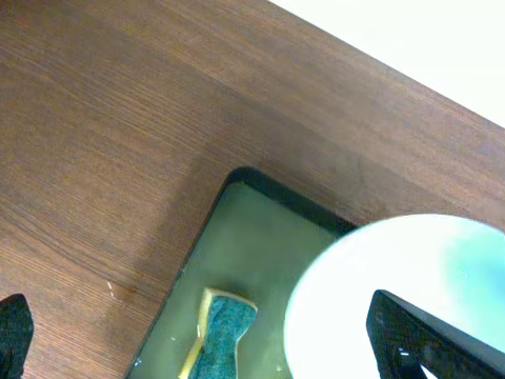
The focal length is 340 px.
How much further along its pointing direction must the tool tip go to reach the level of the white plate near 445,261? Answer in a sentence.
Measured along the approach axis, the fingertips are short of the white plate near 445,261 by 120 mm.
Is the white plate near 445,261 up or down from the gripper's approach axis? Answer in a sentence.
In the gripper's frame, the vertical direction toward the white plate near 445,261 is down.
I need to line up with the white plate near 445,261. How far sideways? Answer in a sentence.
The arm's lateral step to align the jaws with the white plate near 445,261 is 170 mm right.
